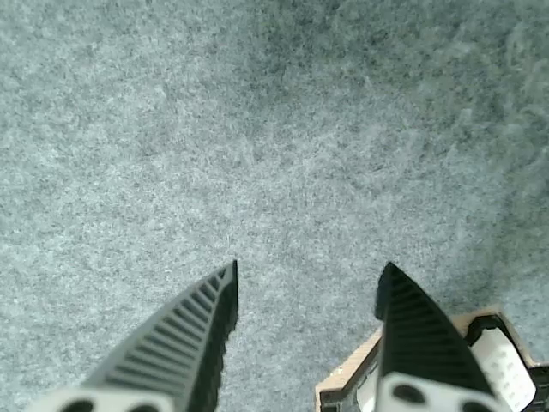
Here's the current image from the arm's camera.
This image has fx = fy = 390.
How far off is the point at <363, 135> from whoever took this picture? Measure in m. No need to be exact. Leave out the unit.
0.18
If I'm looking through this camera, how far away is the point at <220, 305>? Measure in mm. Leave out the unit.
105
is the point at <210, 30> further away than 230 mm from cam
nope
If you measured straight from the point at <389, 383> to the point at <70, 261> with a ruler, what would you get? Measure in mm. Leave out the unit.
174
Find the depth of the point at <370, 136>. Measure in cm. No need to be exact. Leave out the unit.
18
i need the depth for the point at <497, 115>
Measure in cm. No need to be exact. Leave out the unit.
19
